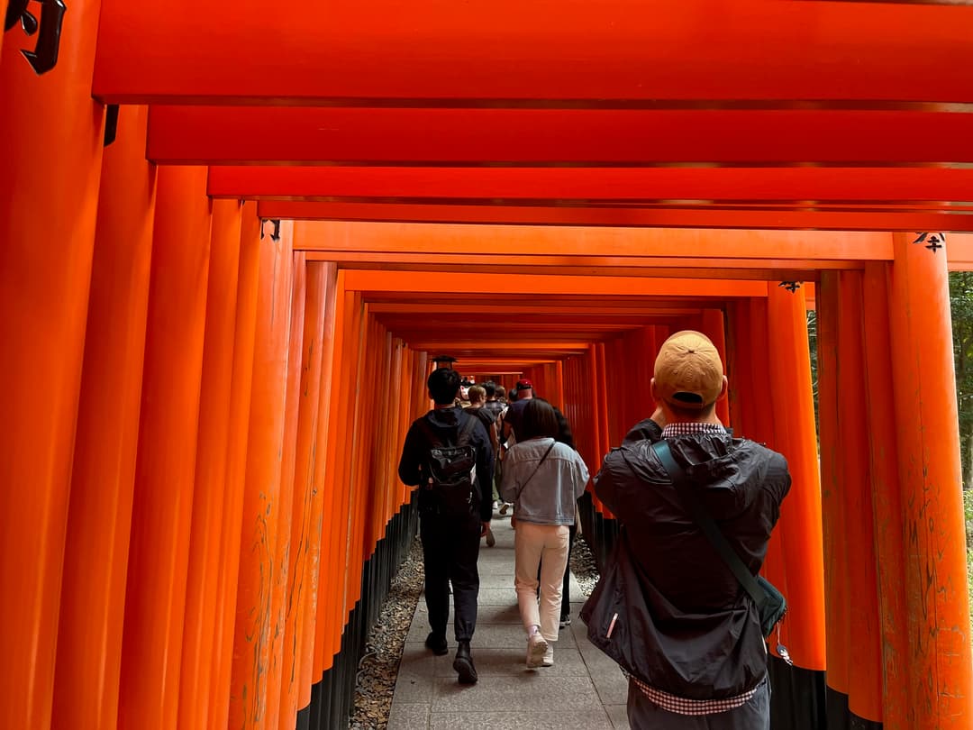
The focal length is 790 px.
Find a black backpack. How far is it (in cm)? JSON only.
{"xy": [451, 469], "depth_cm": 399.8}
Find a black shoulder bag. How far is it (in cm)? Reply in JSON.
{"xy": [726, 552], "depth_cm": 201.5}
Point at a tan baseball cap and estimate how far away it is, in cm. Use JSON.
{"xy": [689, 369], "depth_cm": 211.9}
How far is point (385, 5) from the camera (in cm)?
151.7
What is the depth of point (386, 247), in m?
2.718
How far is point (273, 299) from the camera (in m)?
2.378
